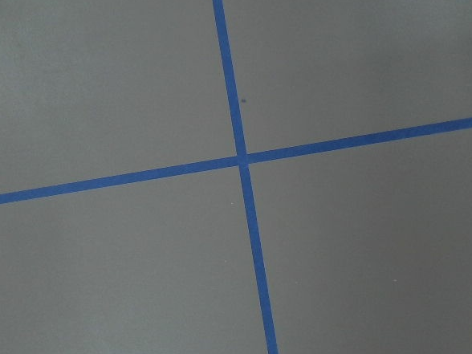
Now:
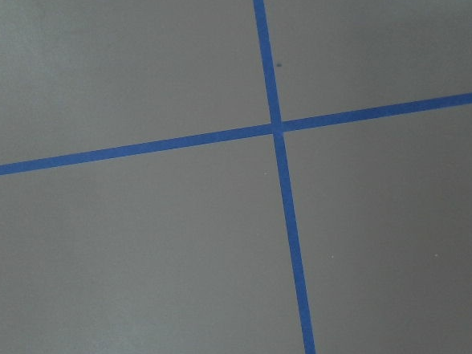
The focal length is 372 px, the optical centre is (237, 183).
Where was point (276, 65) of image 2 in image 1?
[241, 101]
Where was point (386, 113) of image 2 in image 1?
[345, 145]
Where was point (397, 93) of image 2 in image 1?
[355, 126]
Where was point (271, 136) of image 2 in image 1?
[237, 167]
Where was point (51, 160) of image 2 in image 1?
[30, 192]
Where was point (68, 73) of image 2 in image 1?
[46, 110]
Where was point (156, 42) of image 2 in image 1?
[129, 80]
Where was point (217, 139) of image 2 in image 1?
[186, 171]
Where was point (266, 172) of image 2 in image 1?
[232, 202]
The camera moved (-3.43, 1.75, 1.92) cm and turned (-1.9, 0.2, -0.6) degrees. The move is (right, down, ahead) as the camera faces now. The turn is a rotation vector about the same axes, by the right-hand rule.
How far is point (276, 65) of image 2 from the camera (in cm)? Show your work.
In image 1: (241, 101)
Lens distortion: small
Corrected for the turn = (241, 101) rotated by (1.9, -0.2, 0.6) degrees = (241, 88)
Shift in x = 241 - 276 = -35 px
Pixels from centre = 241 - 237 = 4 px
Depth = (focal length * move right - pixels from centre * move ahead) / shift = (372 * (-3.43) - 4 * 1.92) / (-35) = (-1275.96 - 7.68) / (-35) = -1283.64 / (-35) = 36.7 cm
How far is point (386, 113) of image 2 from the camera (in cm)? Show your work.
In image 1: (345, 145)
Lens distortion: small
Corrected for the turn = (345, 145) rotated by (1.9, -0.2, 0.6) degrees = (344, 134)
Shift in x = 344 - 386 = -42 px
Pixels from centre = 344 - 237 = 107 px
Depth = (focal length * move right - pixels from centre * move ahead) / shift = (372 * (-3.43) - 107 * 1.92) / (-42) = (-1275.96 - 205.44) / (-42) = -1481.4 / (-42) = 35.3 cm
